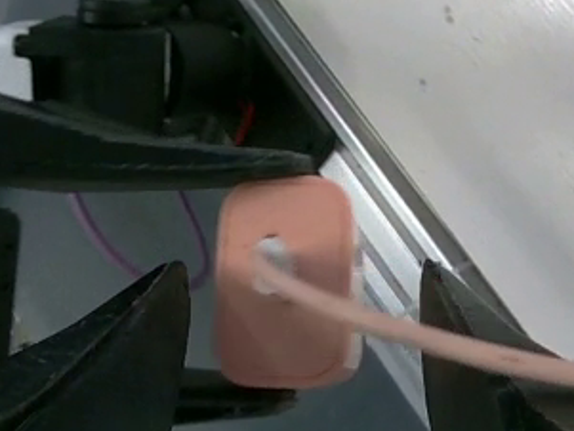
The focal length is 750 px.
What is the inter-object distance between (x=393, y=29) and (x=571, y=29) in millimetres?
106

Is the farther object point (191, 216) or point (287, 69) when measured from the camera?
point (191, 216)

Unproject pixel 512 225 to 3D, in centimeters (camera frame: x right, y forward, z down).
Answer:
(12.1, 39.8, 0.6)

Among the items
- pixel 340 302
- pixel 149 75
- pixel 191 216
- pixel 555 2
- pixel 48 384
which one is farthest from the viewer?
pixel 191 216

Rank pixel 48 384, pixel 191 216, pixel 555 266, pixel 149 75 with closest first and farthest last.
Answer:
pixel 48 384 < pixel 555 266 < pixel 149 75 < pixel 191 216

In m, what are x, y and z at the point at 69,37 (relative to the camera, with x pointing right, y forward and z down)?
(-0.114, 0.397, -0.094)

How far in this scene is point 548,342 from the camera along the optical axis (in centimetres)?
39.8

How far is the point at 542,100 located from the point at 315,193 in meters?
0.26

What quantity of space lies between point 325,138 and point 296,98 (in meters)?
0.03

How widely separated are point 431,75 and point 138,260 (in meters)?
0.35

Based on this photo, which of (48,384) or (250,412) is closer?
(48,384)

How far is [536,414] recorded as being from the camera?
0.245 ft

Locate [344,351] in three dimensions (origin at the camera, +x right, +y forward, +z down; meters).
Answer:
(0.011, 0.146, 0.026)

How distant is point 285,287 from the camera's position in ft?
0.48

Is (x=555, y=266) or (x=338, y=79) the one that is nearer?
(x=555, y=266)

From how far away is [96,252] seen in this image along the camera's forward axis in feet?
2.32

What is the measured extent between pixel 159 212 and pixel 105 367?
20.87 inches

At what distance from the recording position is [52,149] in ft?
0.47

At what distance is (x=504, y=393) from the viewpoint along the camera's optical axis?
0.271 ft

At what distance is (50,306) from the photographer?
0.80 metres

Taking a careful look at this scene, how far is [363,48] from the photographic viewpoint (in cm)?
44.2

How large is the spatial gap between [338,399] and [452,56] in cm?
25.2

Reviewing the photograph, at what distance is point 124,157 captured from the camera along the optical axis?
5.76 inches
